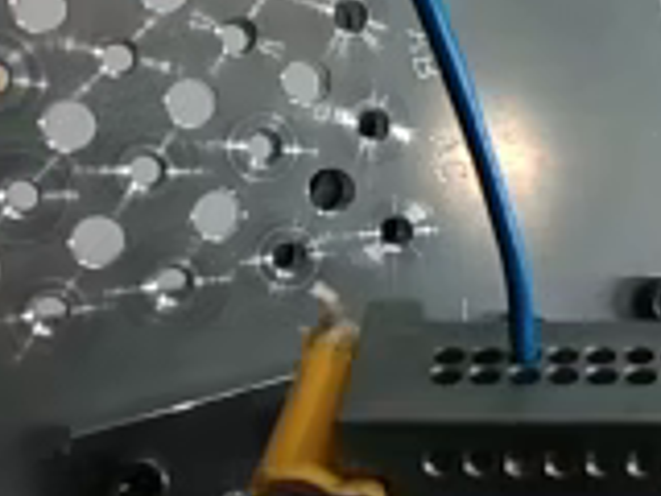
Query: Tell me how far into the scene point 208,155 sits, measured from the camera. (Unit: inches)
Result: 8.7 inches
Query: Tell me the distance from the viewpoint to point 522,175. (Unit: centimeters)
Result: 23.3 centimeters
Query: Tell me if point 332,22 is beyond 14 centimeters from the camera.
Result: yes
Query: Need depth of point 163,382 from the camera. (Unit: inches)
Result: 8.8 inches
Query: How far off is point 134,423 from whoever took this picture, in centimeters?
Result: 22.0 centimeters
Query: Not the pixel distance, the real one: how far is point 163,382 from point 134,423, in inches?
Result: 0.3 inches
